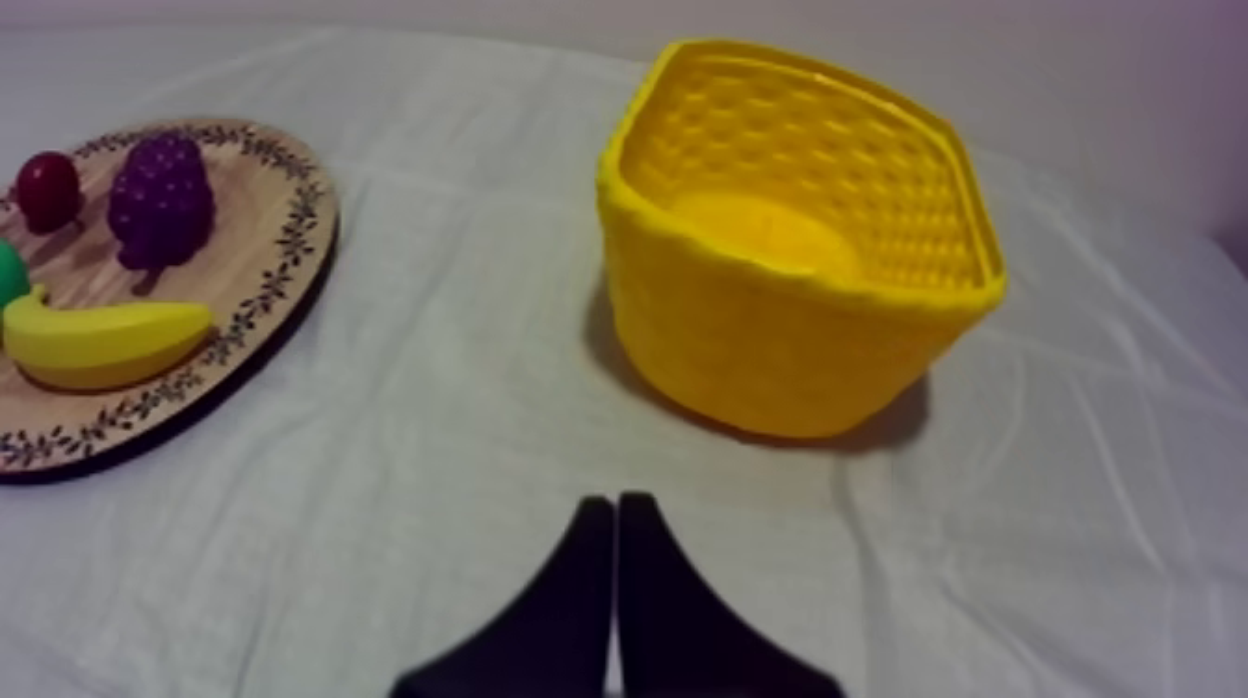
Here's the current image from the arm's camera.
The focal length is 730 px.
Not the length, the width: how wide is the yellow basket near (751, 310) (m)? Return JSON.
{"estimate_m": 0.158}

